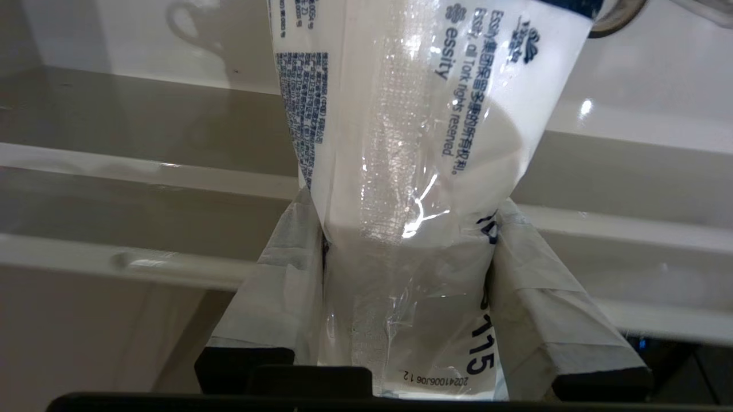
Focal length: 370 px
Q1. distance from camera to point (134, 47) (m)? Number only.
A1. 0.330

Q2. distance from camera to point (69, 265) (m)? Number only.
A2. 0.169

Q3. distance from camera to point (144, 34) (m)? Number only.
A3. 0.326

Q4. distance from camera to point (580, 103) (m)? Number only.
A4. 0.350

